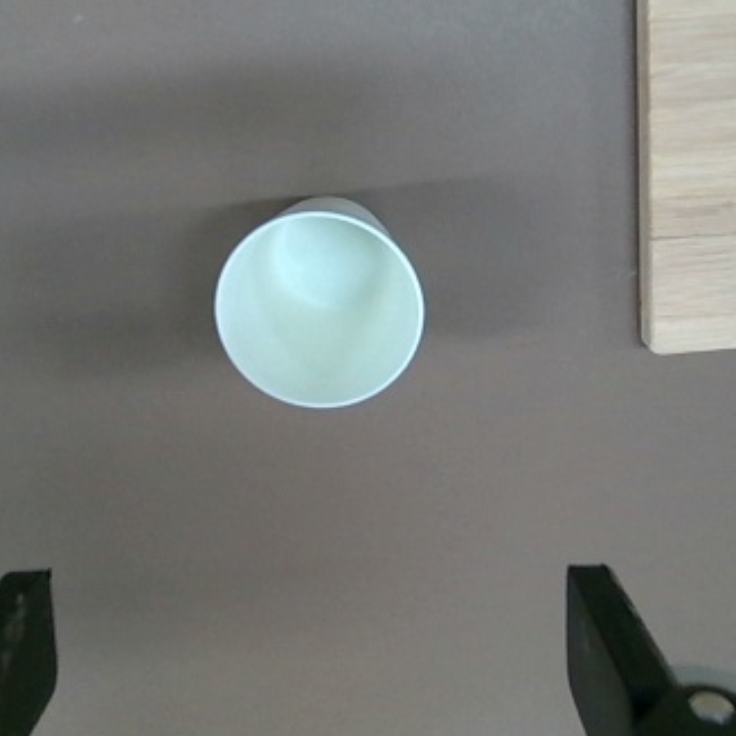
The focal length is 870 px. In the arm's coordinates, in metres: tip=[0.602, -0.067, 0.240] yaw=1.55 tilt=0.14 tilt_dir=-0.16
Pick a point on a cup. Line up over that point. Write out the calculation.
Cup: pixel (320, 311)
Going straight down, the gripper lands at: (347, 264)
Error right in the picture ≈ -0.012 m
Error up in the picture ≈ -0.019 m
Picture right, in the arm's axes = (cos(yaw), sin(yaw)) = (cos(1.55), sin(1.55)) = (0.021, 1.000)
Picture up, in the arm's axes = (-sin(yaw), cos(yaw)) = (-1.000, 0.021)
Move = error right × picture right + error up × picture up = -0.012 × (0.021, 1.000) + (-0.019) × (-1.000, 0.021) = (0.019, -0.012) m
New position = tip + move = (0.602, -0.067) + (0.019, -0.012) = (0.621, -0.079) m
Distance to move = √(0.019² + (-0.012)²) = 0.022 m
Lined up already (within 0.02 m)? 0.022 ≥ 0.02, so no
